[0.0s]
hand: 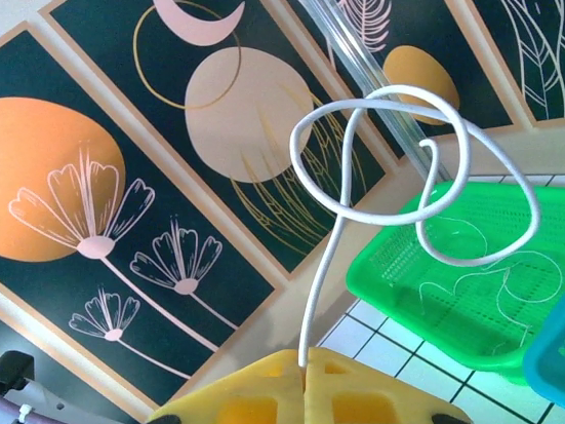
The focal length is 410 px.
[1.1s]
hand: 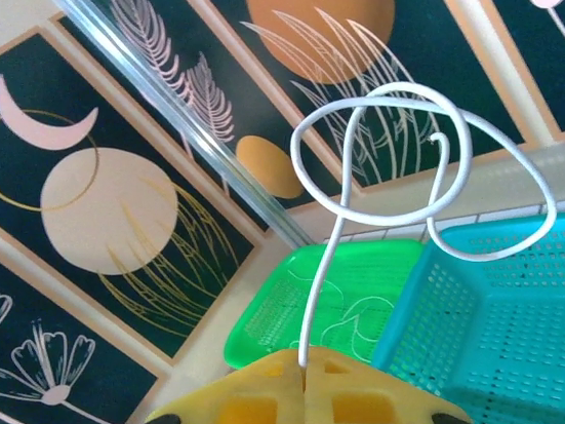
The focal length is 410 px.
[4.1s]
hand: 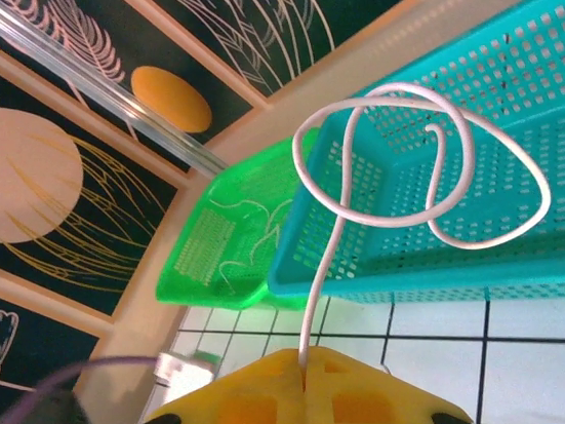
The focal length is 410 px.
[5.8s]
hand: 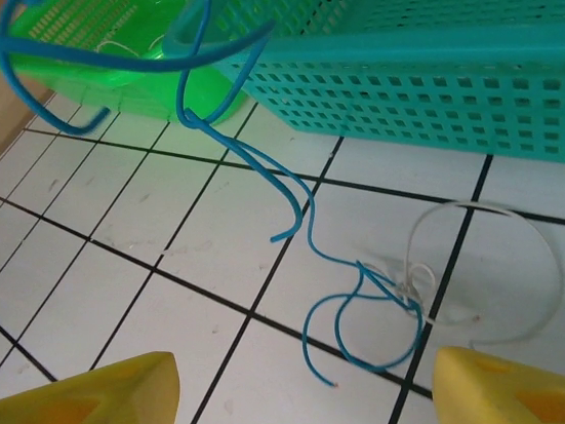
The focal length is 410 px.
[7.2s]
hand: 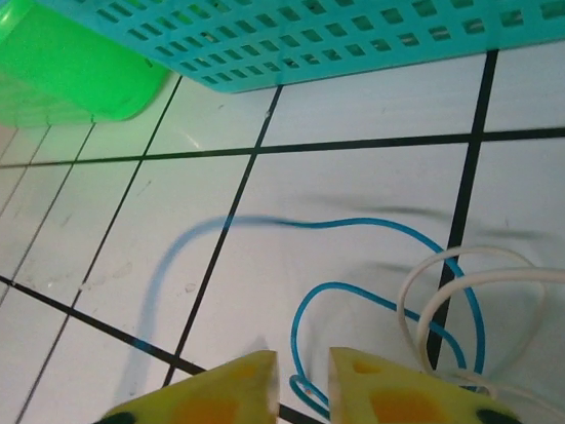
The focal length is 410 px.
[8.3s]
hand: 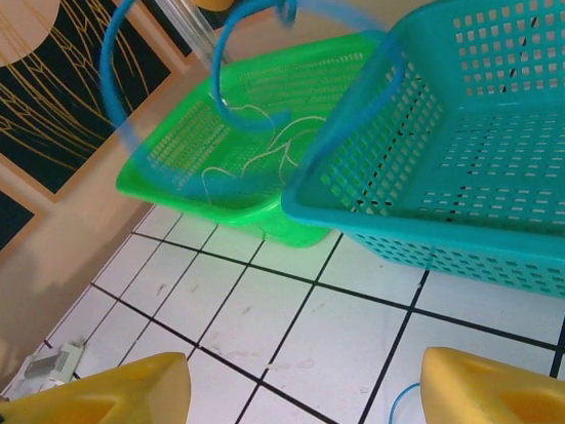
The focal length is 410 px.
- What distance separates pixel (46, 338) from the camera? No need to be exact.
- Approximately 23 inches
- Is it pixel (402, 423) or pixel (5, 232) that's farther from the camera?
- Pixel (5, 232)
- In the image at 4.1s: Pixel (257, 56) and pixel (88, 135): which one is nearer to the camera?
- Pixel (257, 56)
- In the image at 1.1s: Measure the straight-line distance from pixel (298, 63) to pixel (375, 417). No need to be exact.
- Approximately 25 inches
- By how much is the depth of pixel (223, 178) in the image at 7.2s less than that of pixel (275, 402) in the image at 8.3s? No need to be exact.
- 5 inches
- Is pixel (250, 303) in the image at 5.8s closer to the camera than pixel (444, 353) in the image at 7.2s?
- No
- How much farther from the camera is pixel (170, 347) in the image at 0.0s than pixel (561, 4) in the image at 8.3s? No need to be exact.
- 17 inches
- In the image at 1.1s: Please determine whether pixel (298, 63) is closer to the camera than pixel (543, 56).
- No
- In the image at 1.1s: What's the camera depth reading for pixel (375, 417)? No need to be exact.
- Approximately 3 inches
